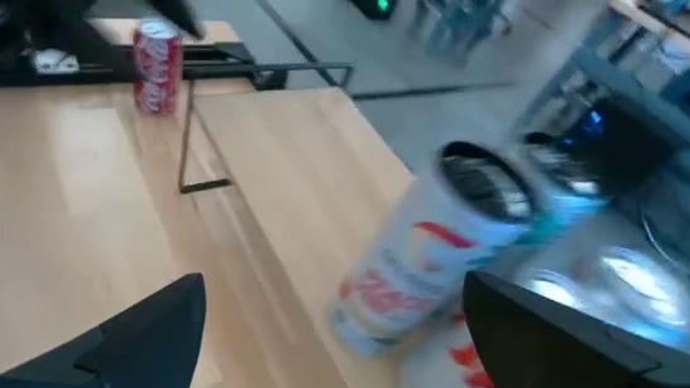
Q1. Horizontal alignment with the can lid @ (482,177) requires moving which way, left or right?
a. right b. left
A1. a

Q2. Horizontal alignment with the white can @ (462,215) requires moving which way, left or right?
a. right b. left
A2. a

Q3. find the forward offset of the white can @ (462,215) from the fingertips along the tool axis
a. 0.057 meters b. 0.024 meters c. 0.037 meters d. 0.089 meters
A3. d

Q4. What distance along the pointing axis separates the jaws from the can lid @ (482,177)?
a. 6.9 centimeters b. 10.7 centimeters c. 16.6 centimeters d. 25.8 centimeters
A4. b

